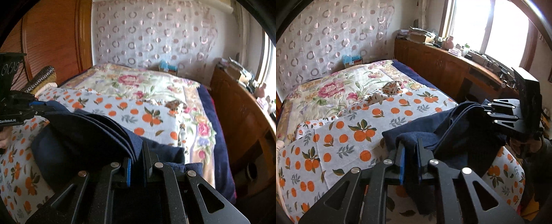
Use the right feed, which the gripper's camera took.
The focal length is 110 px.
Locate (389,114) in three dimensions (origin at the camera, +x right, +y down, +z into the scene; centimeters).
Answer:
(-4.5, -0.4, 22.5)

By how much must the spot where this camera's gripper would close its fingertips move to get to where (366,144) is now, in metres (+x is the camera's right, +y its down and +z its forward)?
(-0.078, 0.015, 0.040)

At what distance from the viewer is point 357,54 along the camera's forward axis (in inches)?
55.07

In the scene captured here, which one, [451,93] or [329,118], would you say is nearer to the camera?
[329,118]

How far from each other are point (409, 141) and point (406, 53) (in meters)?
1.845

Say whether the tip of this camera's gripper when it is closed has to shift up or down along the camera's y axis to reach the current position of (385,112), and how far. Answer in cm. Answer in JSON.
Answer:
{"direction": "up", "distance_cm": 4.2}

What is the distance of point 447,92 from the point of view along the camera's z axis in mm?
1365

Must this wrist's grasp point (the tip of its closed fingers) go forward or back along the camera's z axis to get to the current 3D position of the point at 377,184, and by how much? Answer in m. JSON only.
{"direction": "back", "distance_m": 0.076}

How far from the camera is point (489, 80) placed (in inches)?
34.67

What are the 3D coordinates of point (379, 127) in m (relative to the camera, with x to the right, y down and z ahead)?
(-0.061, 0.022, 0.198)

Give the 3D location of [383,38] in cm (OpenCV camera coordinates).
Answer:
(-49.1, -139.8, 148.9)

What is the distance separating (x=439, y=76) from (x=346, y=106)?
47.89 inches

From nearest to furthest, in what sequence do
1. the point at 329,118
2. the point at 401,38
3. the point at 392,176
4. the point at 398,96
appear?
the point at 392,176 → the point at 398,96 → the point at 329,118 → the point at 401,38

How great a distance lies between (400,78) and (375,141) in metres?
0.778

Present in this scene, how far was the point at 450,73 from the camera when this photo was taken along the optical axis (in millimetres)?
1221

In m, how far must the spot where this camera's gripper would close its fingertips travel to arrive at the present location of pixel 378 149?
0.072

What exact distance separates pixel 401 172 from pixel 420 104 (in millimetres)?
203

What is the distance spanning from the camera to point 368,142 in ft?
0.573

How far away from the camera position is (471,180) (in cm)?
5.4

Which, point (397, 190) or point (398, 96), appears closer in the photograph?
point (397, 190)

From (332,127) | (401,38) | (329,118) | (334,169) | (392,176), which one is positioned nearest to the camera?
(392,176)

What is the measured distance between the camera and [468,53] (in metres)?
1.190

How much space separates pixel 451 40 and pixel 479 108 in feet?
5.144

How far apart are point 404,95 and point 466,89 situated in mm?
1348

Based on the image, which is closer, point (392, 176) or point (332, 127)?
point (392, 176)

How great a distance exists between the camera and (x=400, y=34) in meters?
1.548

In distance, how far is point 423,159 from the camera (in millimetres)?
84
